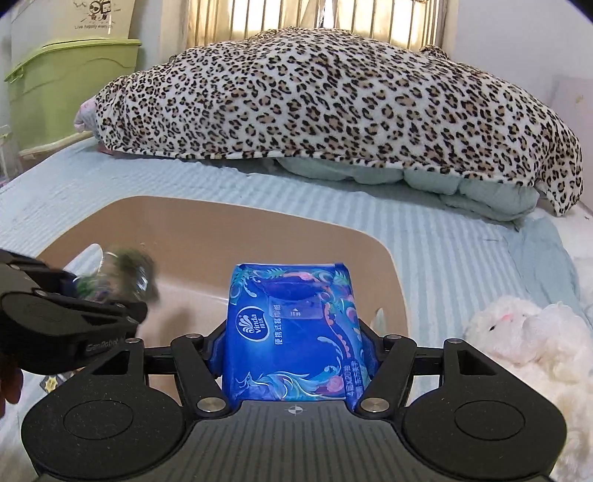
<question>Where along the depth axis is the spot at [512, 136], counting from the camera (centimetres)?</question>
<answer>41.5 cm.</answer>
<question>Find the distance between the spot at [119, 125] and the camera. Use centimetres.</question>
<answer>62.7 cm.</answer>
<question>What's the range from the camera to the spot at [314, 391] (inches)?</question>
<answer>3.6 in.</answer>
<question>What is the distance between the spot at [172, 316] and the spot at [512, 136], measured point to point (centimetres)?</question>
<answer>69.9 cm.</answer>
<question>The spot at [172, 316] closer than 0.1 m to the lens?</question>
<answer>No.</answer>
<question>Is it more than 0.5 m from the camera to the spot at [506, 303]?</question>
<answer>No.</answer>
